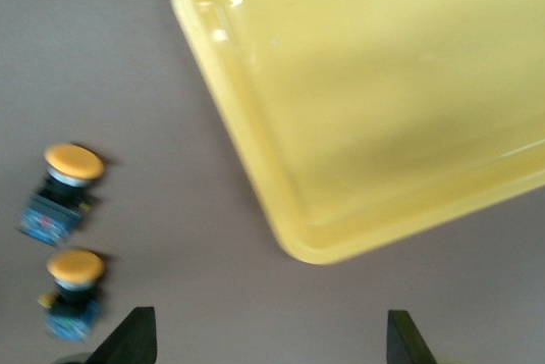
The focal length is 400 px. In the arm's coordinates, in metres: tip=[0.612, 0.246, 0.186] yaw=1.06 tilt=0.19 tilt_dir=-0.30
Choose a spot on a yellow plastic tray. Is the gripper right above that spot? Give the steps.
Yellow plastic tray: at (401, 81)
Going straight down, the gripper lands at: (277, 186)
Error right in the image ≈ 0.105 m
Error up in the image ≈ 0.081 m
Image right, in the arm's axes = (cos(yaw), sin(yaw)) = (cos(1.06), sin(1.06)) = (0.489, 0.872)
Image up, in the arm's axes = (-sin(yaw), cos(yaw)) = (-0.872, 0.489)
Move = error right × image right + error up × image up = 0.105 × (0.489, 0.872) + 0.081 × (-0.872, 0.489) = (-0.019, 0.131) m
Goal = tip + move = (0.612, 0.246) + (-0.019, 0.131) = (0.593, 0.377) m
Distance to move = √((-0.019)² + 0.131²) = 0.132 m
Lined up (within 0.02 m)? 0.132 ≥ 0.02, so no
